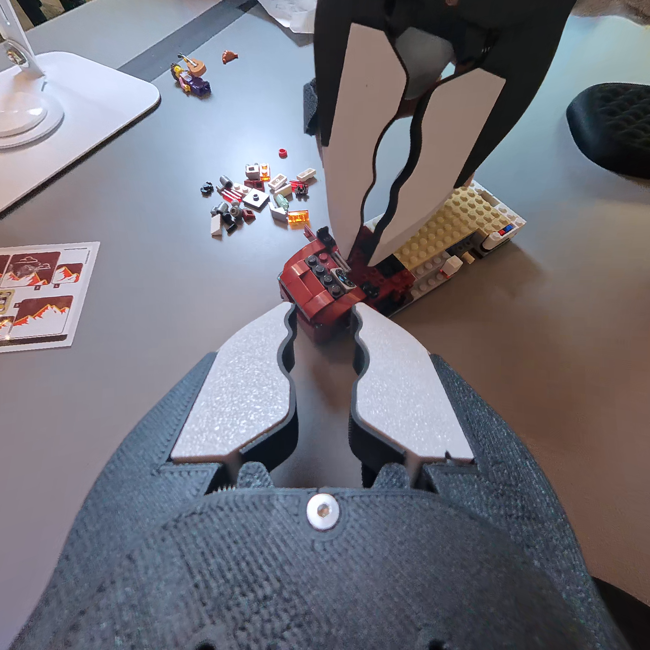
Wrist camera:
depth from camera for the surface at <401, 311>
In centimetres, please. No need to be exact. about 19 cm
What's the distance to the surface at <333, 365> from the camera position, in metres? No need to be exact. about 0.17 m
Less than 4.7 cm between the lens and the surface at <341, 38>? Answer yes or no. no
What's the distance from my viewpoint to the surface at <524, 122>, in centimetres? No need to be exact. about 28 cm
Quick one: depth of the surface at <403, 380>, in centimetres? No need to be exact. about 8 cm
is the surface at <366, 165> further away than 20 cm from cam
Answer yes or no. no
